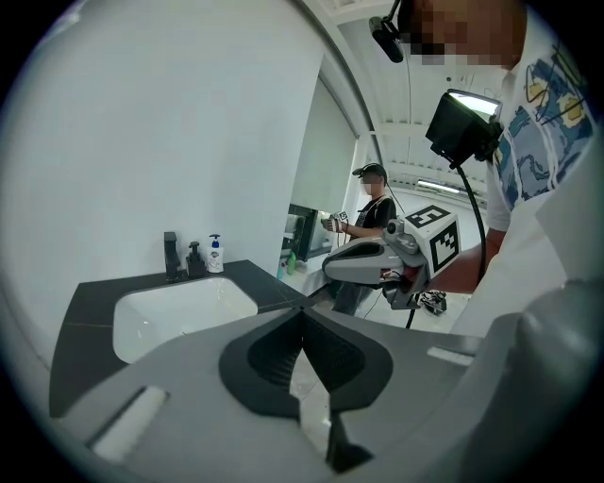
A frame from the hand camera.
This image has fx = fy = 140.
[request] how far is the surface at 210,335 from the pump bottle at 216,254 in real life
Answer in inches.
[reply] Straight line: 22.4 inches.
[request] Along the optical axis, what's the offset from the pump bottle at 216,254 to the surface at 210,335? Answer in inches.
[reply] Depth difference is -18.8 inches.
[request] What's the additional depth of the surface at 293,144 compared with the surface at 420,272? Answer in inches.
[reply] Around 26.8 inches, I think.
